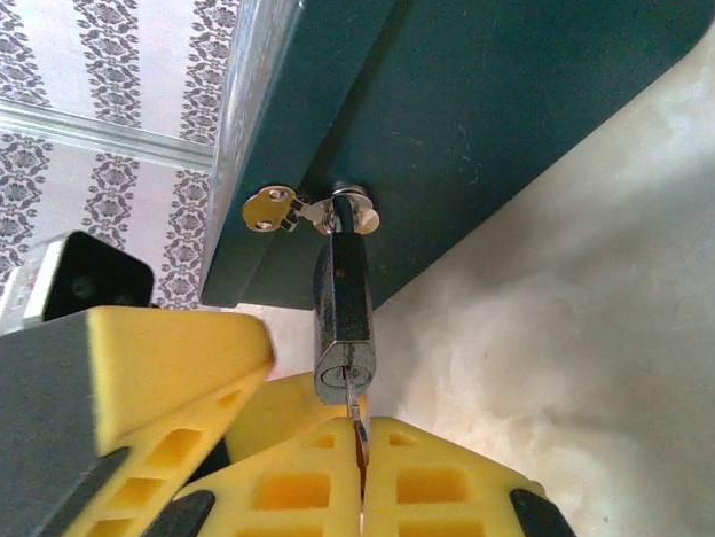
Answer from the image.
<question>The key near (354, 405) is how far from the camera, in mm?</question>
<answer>92 millimetres</answer>
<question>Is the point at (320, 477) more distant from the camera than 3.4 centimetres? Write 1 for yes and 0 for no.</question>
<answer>1</answer>
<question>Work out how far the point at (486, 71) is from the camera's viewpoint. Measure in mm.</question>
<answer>87 millimetres</answer>
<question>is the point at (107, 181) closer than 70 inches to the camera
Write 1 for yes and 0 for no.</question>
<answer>1</answer>
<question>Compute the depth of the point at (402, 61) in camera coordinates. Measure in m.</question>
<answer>0.084 metres</answer>
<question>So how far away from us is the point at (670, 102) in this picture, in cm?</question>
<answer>9.0 centimetres</answer>
